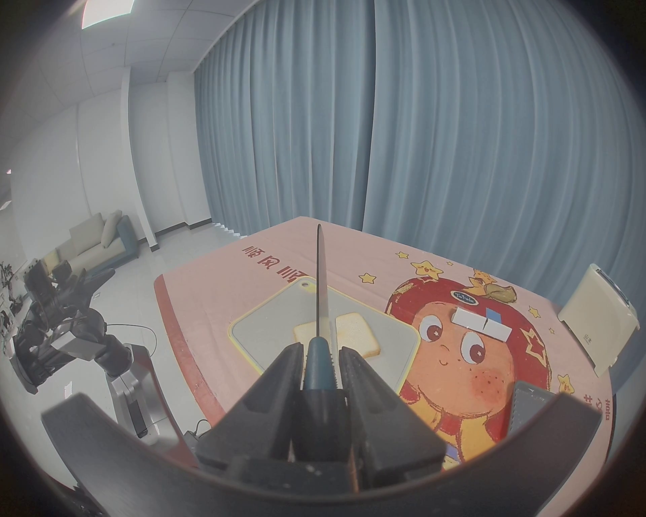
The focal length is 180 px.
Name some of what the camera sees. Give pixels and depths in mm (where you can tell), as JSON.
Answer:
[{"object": "cream toaster", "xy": [599, 317]}, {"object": "bread", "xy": [339, 335], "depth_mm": 240}, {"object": "blade", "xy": [320, 282]}]

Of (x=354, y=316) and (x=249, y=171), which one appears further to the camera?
(x=249, y=171)

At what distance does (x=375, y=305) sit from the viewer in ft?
1.001

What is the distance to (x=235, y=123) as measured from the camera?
143.2cm

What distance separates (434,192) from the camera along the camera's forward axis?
785mm

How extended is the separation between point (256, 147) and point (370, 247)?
1.561 meters

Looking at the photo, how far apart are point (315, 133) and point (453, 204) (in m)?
0.946

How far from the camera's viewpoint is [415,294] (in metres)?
0.328

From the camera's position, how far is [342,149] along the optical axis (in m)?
0.950

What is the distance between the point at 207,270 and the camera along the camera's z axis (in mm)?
394

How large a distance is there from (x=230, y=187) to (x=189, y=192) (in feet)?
4.050

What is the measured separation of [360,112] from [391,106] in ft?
0.554

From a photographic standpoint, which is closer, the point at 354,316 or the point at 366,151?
the point at 354,316

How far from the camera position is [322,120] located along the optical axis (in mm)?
948

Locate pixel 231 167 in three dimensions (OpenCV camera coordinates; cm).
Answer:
(-107.9, -108.6, 178.7)

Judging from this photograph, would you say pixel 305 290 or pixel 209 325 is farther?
pixel 305 290

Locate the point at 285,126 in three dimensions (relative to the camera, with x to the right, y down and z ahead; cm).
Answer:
(-29.0, -102.3, 114.1)

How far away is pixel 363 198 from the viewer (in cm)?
102.5
